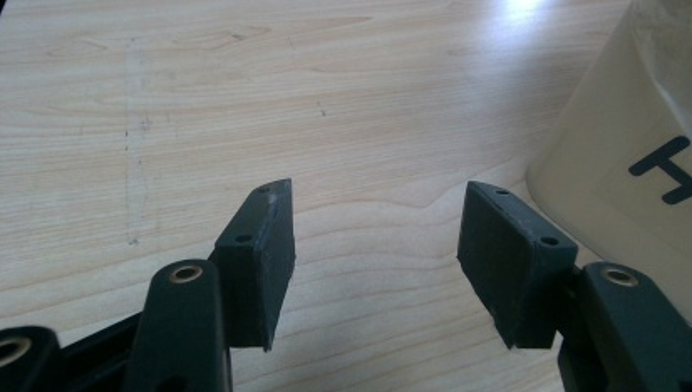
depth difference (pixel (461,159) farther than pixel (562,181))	29 mm
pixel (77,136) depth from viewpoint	177 mm
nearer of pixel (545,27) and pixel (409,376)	pixel (409,376)
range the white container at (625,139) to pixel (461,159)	69 mm
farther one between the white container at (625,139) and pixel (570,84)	pixel (570,84)
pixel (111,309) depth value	130 mm
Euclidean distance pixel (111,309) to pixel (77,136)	96 mm
